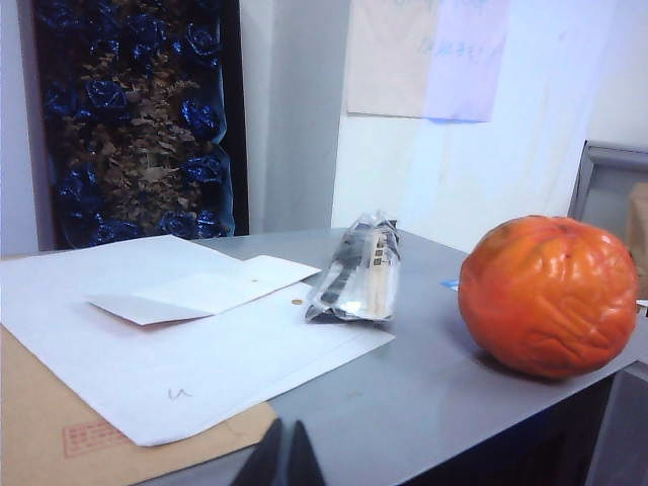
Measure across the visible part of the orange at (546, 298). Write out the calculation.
True size ≈ 7.3 cm
Edges: (540, 378), (553, 217)
Size in the image = √((553 − 540)² + (378 − 217)²) = 162 px
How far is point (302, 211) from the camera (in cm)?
66.3
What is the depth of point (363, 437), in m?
0.163
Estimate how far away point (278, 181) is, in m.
0.713
